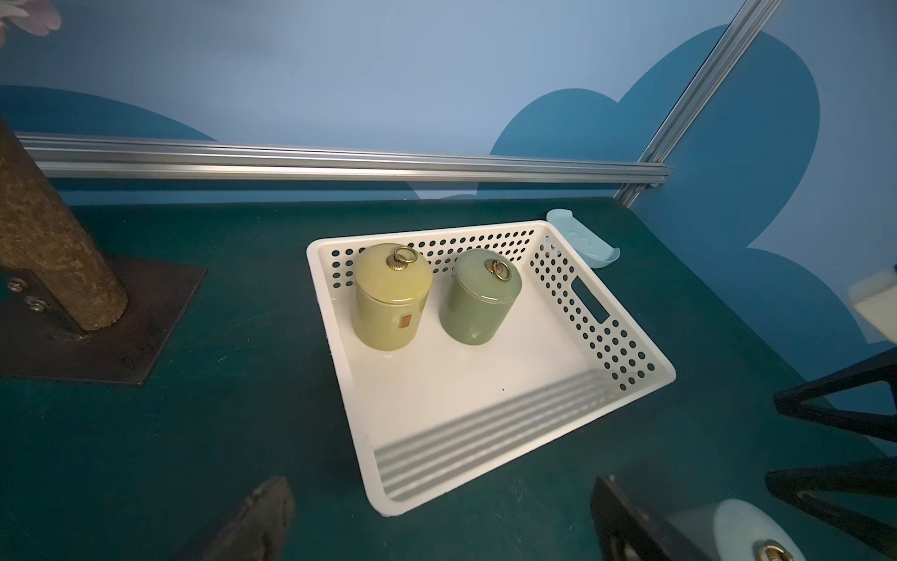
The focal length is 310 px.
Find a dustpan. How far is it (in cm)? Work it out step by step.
Pixel: (590, 246)
Opposite edges: (547, 213), (610, 262)
Size in the image = sqrt((610 - 547)^2 + (262 - 213)^2) = 80 px
Actual size: about 14.5 cm
Depth = focal length * actual size / size in the image = 310 * 14.5 / 80 = 56.2 cm
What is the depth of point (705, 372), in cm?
45.9
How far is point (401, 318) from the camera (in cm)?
31.2
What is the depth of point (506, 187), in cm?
60.3
